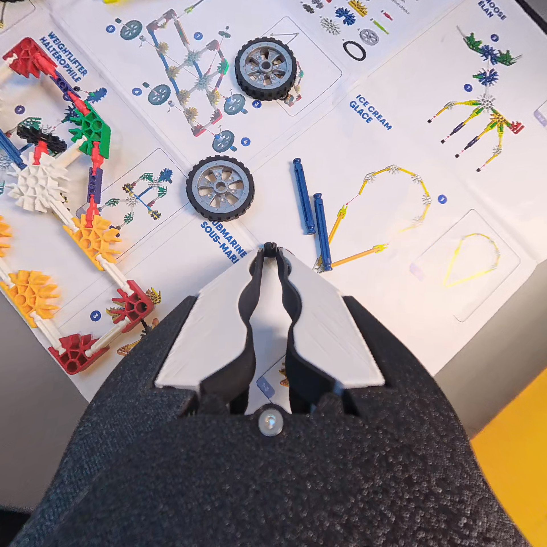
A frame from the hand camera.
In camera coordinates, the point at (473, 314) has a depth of 15.7 cm.
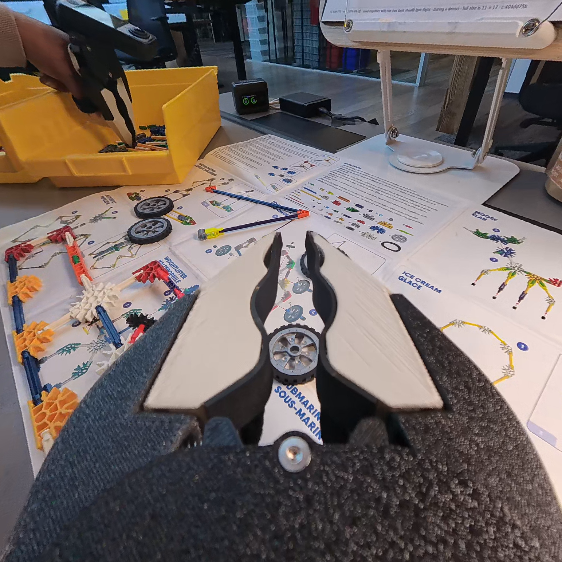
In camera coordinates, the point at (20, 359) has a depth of 22.8 cm.
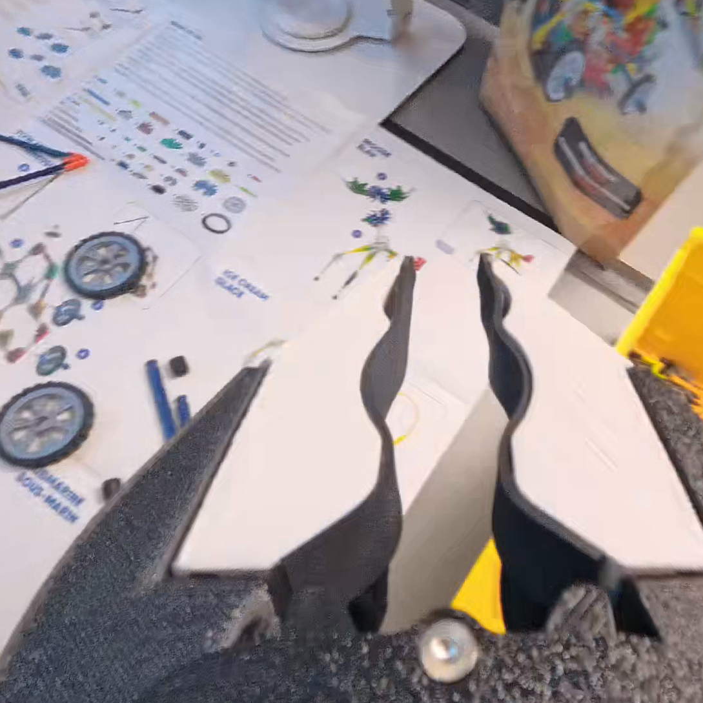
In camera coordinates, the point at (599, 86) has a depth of 25.5 cm.
